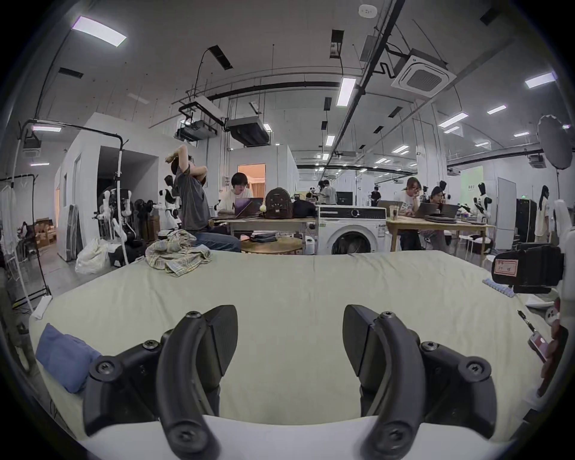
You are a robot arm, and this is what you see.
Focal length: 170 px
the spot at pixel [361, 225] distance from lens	131 cm
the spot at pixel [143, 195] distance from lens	376 cm
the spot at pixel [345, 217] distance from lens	132 cm
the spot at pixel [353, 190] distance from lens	767 cm
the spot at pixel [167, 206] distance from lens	308 cm
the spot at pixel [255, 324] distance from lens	38 cm
